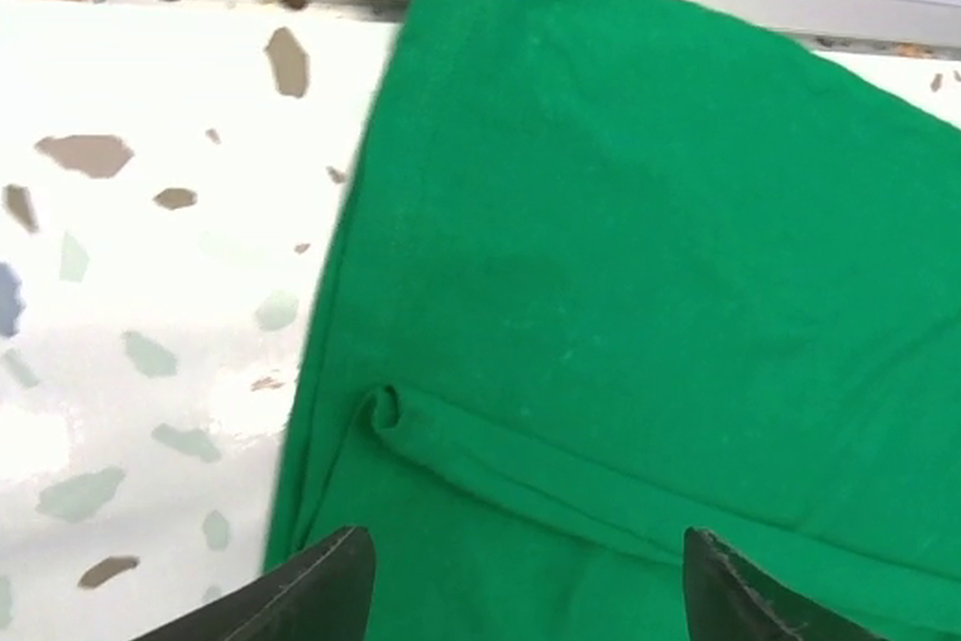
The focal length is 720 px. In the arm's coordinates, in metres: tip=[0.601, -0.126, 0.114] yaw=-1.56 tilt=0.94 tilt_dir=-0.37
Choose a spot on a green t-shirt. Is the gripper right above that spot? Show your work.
Green t-shirt: pixel (666, 278)
Going straight down, the gripper lands at: (399, 498)
Error right in the picture ≈ 0.104 m
Error up in the picture ≈ 0.081 m
Picture right, in the arm's axes = (cos(yaw), sin(yaw)) = (cos(-1.56), sin(-1.56)) = (0.011, -1.000)
Picture up, in the arm's axes = (-sin(yaw), cos(yaw)) = (1.000, 0.011)
Move = error right · picture right + error up · picture up = 0.104 · (0.011, -1.000) + 0.081 · (1.000, 0.011) = (0.082, -0.103) m
Goal = tip + move = (0.601, -0.126) + (0.082, -0.103) = (0.683, -0.229) m
Length of the move = √(0.082² + (-0.103)²) = 0.132 m
Lined up (within 0.02 m)? 0.132 ≥ 0.02, so no
